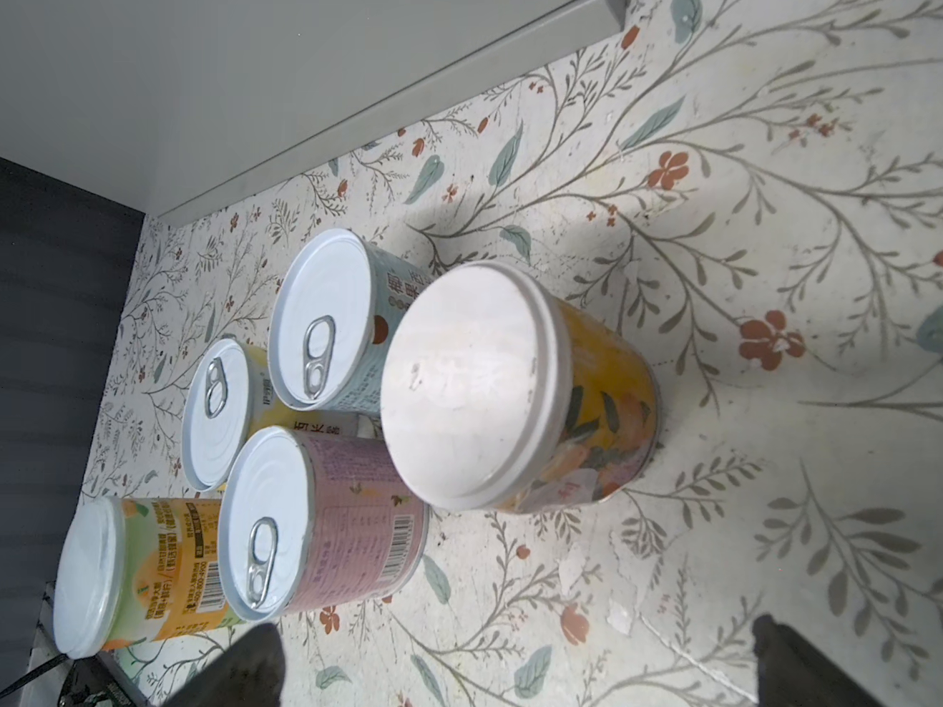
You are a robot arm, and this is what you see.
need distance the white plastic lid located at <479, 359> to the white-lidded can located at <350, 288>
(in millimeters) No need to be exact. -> Measured point to point, the white plastic lid located at <479, 359> and the white-lidded can located at <350, 288> are 98 millimetres apart.
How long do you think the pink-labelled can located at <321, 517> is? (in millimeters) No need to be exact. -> The overall length of the pink-labelled can located at <321, 517> works out to 97 millimetres.
